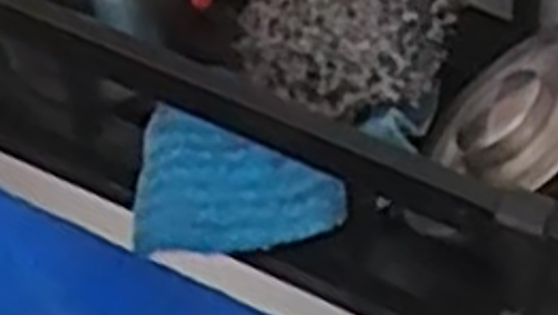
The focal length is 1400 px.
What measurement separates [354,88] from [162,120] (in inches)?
3.01

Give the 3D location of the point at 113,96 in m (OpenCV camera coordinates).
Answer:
(-0.057, -0.021, 0.495)

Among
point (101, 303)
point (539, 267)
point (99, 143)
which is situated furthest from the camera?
point (99, 143)

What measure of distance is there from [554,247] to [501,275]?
1.11 inches

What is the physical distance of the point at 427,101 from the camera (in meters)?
0.45

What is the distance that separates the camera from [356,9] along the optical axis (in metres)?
0.44

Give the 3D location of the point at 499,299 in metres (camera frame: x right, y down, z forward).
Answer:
(0.062, 0.040, 0.393)

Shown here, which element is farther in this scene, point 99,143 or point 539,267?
point 99,143

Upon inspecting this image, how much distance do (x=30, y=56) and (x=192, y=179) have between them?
8.5 centimetres

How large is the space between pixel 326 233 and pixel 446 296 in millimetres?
44

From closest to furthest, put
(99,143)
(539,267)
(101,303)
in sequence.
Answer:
1. (539,267)
2. (101,303)
3. (99,143)

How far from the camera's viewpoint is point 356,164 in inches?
16.30

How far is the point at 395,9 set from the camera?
0.45 meters

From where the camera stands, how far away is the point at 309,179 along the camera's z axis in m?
0.45

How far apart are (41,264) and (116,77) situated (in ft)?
0.29

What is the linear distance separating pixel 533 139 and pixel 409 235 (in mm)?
49

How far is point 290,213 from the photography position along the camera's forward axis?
444mm

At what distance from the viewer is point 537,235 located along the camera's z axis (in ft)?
1.21

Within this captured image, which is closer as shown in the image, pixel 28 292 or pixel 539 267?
pixel 539 267

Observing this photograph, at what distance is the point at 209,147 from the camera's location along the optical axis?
0.47 m

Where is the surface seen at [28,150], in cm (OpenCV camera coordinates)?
(-9.0, -0.3, 51.4)

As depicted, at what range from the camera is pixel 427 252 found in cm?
42.6
